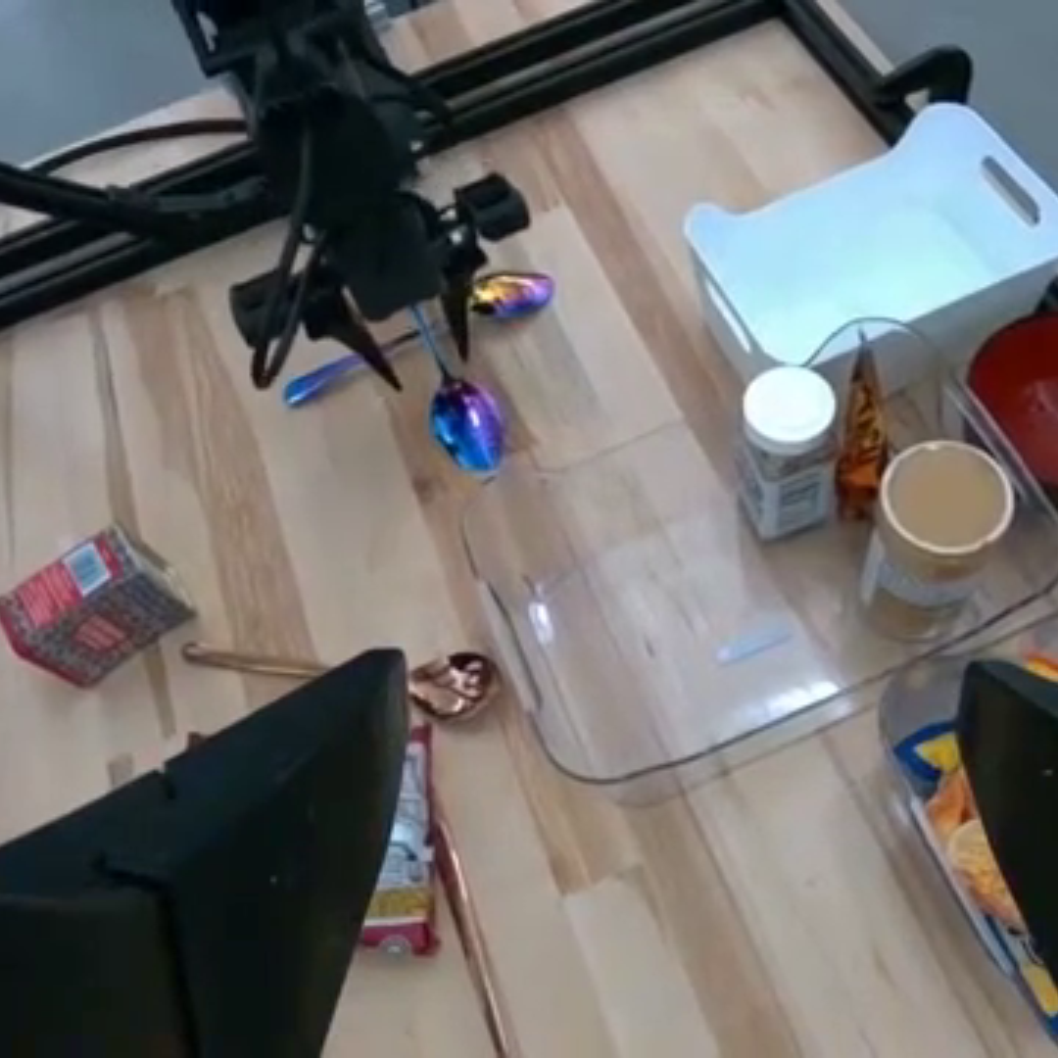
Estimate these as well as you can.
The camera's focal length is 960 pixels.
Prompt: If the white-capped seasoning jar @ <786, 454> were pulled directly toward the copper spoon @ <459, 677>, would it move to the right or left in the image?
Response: Left

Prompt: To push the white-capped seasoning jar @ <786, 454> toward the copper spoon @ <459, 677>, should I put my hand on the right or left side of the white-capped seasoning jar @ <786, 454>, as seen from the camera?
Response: Right

